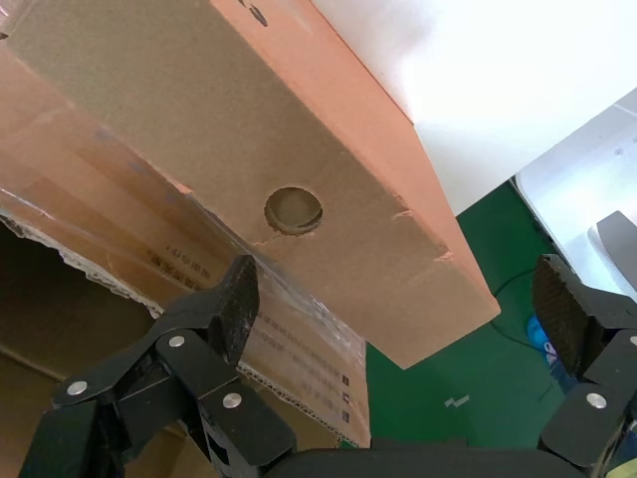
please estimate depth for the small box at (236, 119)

About 5.2 inches.

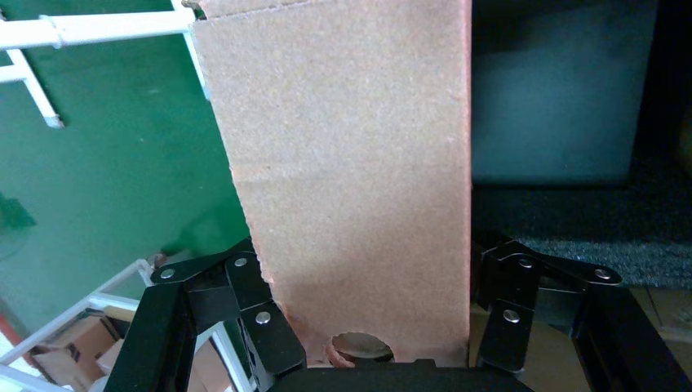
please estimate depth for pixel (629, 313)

About 3.6 inches.

